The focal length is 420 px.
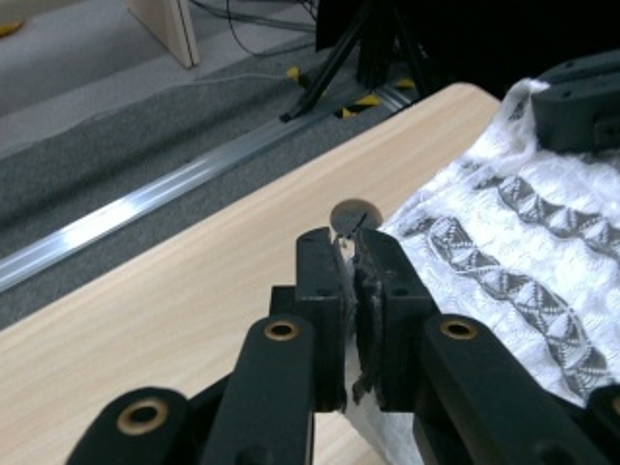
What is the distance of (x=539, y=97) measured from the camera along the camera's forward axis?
14.0cm

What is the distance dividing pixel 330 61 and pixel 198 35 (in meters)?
0.669

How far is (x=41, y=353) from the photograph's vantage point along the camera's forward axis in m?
0.322

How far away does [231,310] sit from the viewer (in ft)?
1.129

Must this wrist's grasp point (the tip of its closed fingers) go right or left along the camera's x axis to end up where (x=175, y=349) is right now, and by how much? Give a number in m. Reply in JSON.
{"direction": "left", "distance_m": 0.114}

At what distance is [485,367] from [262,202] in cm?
35.7

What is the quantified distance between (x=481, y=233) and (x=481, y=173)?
0.083 ft

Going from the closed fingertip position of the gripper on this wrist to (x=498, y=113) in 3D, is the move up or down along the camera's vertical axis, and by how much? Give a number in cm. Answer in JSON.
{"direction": "up", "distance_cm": 5.2}

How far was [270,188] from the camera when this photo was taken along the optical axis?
41.6cm

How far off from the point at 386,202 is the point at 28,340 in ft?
1.073

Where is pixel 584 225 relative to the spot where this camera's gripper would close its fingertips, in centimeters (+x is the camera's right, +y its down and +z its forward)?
(6.8, -0.9, 0.5)

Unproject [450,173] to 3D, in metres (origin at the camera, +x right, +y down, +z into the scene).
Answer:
(0.047, -0.020, 0.140)

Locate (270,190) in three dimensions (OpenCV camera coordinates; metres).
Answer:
(-0.039, -0.041, 0.415)

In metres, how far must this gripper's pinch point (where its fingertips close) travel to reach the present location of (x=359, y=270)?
0.019

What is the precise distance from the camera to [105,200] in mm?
1204

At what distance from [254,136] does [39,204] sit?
0.655m

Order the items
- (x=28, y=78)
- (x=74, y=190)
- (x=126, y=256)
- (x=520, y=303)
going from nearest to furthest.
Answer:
(x=520, y=303)
(x=126, y=256)
(x=74, y=190)
(x=28, y=78)

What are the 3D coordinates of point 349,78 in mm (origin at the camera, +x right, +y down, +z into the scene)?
(143, -557, 1519)

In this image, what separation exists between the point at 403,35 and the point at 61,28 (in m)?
1.373

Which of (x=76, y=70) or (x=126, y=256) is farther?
(x=76, y=70)

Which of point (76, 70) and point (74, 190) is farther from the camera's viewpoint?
point (76, 70)

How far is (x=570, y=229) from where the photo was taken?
118 millimetres

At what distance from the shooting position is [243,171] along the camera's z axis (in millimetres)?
1290

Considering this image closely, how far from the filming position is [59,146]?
1316 millimetres

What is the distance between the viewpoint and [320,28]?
4.416 ft

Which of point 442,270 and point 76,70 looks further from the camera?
point 76,70

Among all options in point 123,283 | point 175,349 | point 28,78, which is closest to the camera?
point 175,349
